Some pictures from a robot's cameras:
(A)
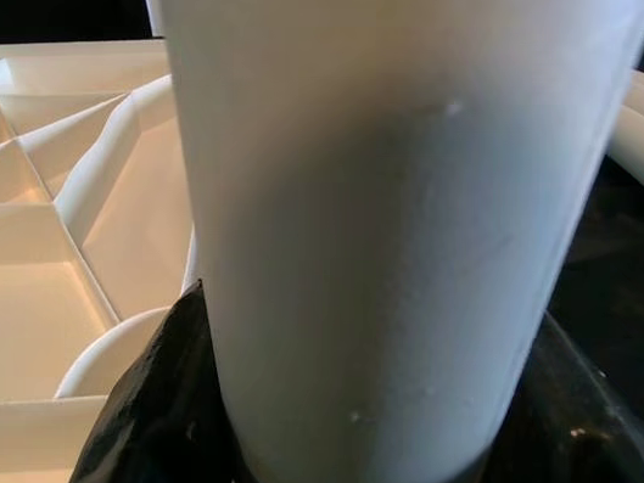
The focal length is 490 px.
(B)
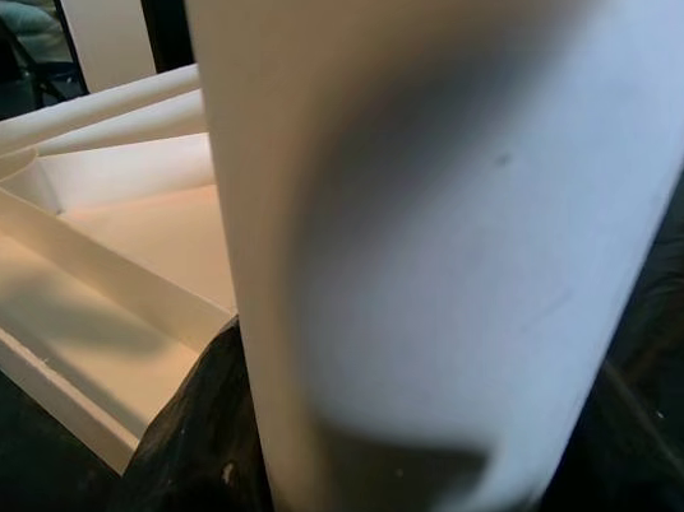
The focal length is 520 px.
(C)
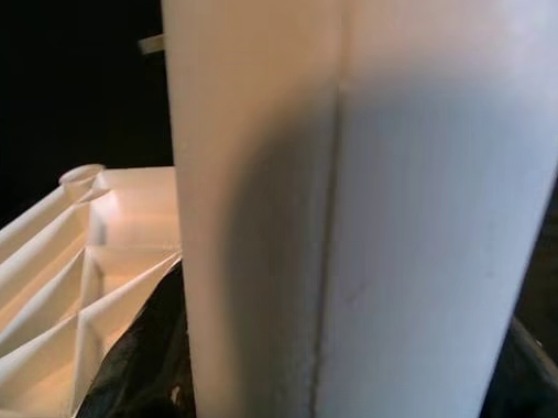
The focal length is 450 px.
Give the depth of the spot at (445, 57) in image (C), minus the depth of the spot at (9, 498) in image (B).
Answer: -9.7 cm.
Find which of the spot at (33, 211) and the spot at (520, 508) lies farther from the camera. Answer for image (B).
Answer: The spot at (33, 211).
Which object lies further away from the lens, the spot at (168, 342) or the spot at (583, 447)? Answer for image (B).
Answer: The spot at (168, 342).
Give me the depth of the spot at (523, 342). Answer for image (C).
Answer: 6.2 cm.
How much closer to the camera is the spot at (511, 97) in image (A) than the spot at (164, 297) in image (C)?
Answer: 2.5 cm.
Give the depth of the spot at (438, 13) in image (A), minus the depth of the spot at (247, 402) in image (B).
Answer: -2.4 cm.
